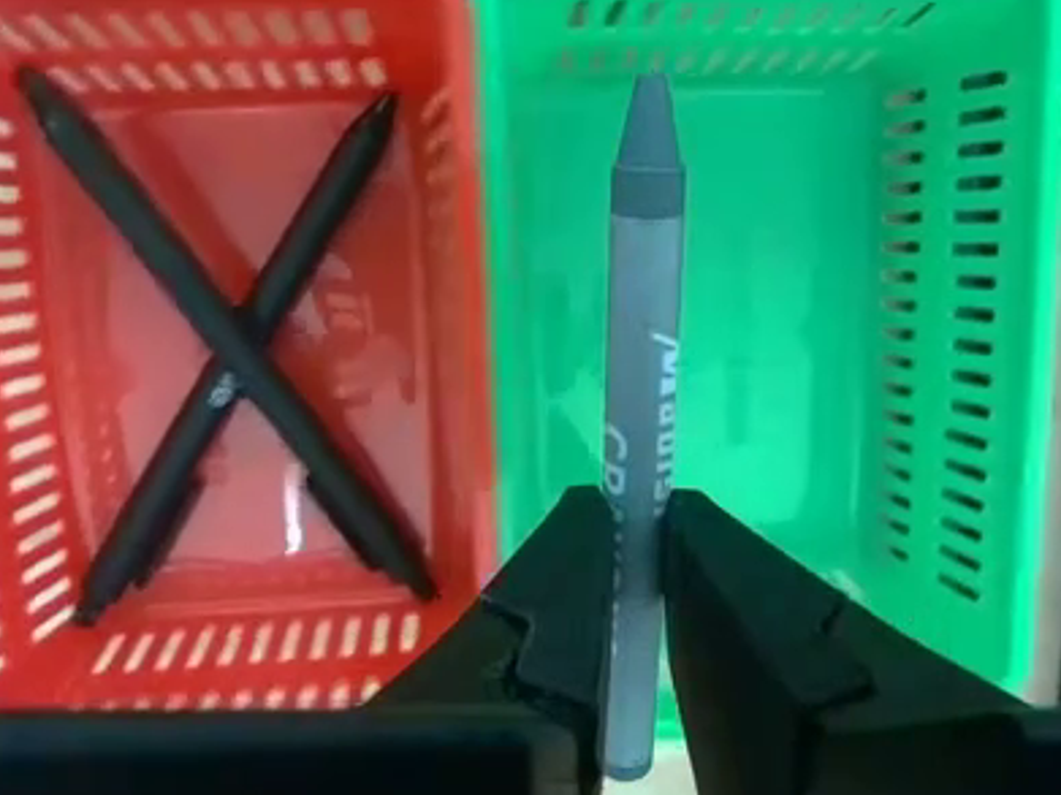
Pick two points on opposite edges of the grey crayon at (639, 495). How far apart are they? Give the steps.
Physical size ~ 8.1 cm
Opposite edges: (631, 777), (651, 78)
Size in the image = sqrt((651 - 631)**2 + (777 - 78)**2) = 699 px
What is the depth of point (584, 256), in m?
0.218
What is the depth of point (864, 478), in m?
0.234
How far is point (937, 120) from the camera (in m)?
0.200
